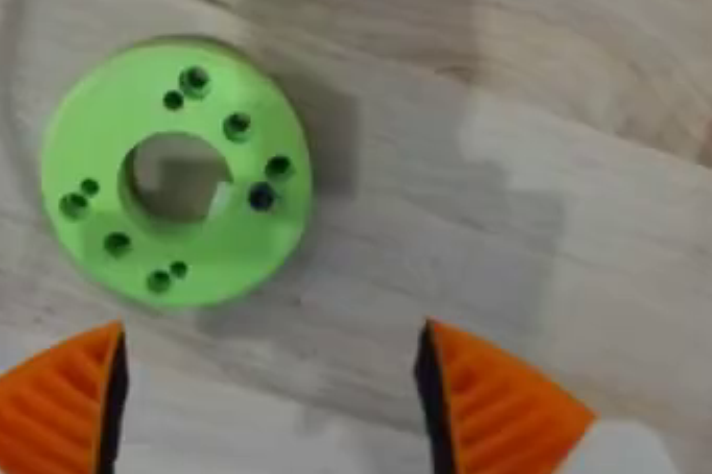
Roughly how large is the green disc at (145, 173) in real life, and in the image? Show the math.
Actual span ≈ 8.6 cm
Edge pixels: (42, 173), (310, 173)
Span in the image = 310 − 42 = 268 px
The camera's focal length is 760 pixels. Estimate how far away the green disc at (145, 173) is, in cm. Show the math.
Depth = focal length × actual span / span in the image = 760 × 8.6 / 268 = 24.4 cm
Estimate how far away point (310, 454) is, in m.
0.32
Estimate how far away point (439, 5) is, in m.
0.24
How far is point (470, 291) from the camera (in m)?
0.29
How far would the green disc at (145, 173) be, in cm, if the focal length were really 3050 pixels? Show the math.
Depth = focal length × actual span / span in the image = 3050 × 8.6 / 268 = 97.9 cm
